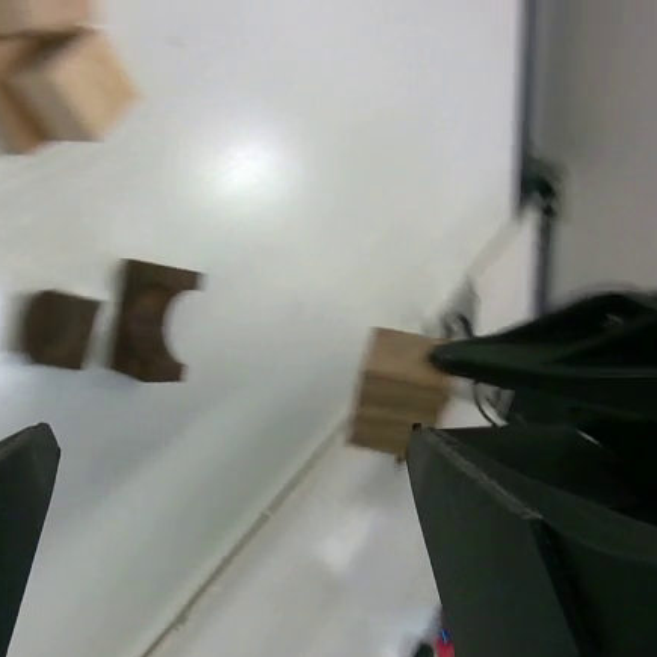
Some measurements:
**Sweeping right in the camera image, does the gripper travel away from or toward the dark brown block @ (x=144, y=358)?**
Away from

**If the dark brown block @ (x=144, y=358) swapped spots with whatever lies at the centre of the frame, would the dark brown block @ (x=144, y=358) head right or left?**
Right

